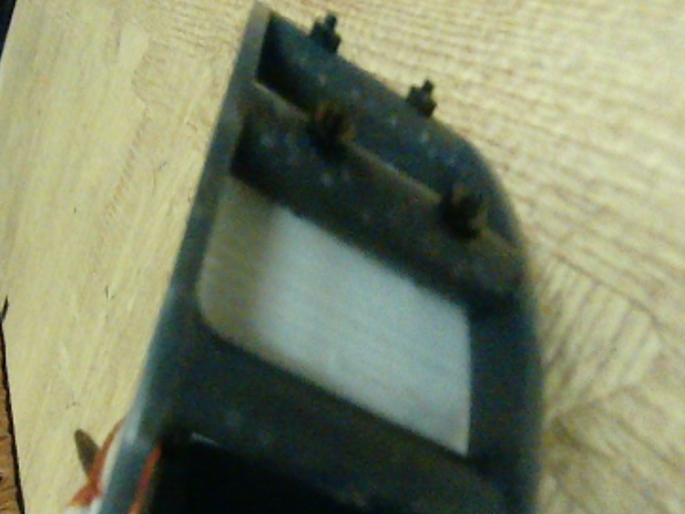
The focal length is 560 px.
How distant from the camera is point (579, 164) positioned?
0.081 m

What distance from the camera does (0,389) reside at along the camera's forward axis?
0.258m

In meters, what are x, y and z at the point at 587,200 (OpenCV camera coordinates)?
(0.031, -0.007, 0.079)

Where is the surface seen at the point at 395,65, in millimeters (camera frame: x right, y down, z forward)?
(9, -36, 107)

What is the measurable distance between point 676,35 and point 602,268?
0.029 meters

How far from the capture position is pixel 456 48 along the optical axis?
0.098 metres

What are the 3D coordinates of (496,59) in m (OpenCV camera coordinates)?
(0.023, -0.031, 0.092)

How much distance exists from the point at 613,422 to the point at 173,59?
16.2 centimetres

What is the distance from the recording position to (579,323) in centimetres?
7.7

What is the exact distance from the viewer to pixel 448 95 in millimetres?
98

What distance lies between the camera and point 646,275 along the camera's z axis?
0.073 meters

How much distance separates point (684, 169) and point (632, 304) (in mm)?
16

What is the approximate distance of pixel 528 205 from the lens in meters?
0.085

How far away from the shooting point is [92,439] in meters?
0.170

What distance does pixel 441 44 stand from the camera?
101 millimetres

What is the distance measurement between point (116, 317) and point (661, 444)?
14.9cm

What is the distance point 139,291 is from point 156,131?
5.5cm
